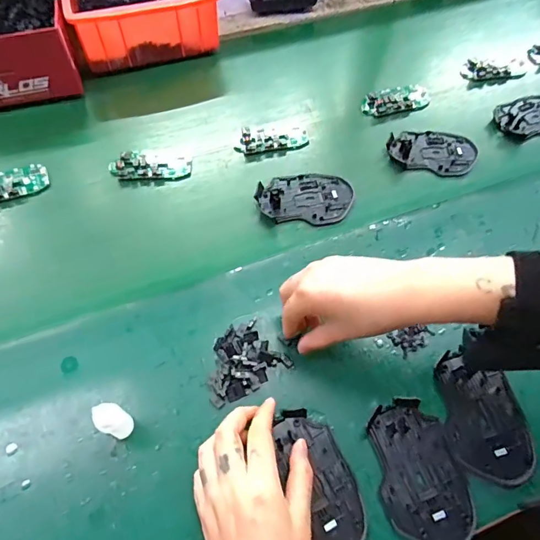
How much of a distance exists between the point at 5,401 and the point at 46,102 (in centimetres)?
41.5

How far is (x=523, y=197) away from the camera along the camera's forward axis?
1.723ft

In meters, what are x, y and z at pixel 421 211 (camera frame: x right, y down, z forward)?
(0.178, -0.068, 0.502)

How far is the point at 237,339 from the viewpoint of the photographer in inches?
16.32

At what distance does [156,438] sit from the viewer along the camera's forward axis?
37.9cm

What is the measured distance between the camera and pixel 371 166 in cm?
55.5

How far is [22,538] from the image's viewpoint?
1.104ft

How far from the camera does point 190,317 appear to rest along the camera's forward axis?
0.428 m

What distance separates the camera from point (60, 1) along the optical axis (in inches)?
21.71

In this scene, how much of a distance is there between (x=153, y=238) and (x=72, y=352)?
0.518 ft

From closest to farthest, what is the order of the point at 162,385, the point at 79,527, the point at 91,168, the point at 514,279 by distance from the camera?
the point at 514,279
the point at 79,527
the point at 162,385
the point at 91,168

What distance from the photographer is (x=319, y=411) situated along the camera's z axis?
0.392 metres

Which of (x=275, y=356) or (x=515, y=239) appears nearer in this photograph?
(x=275, y=356)

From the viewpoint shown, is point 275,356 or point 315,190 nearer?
point 275,356

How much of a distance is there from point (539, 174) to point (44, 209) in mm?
609

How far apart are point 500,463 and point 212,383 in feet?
0.856

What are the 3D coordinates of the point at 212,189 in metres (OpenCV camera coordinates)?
(-0.069, -0.098, 0.516)

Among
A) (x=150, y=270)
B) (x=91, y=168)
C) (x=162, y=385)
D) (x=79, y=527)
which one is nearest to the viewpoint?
(x=79, y=527)

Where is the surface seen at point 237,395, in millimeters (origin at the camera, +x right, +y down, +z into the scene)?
(-30, 115, 392)

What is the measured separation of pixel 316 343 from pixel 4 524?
0.951 ft

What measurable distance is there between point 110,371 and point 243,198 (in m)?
0.239

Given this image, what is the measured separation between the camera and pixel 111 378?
0.402 metres

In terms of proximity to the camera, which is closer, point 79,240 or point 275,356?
point 275,356
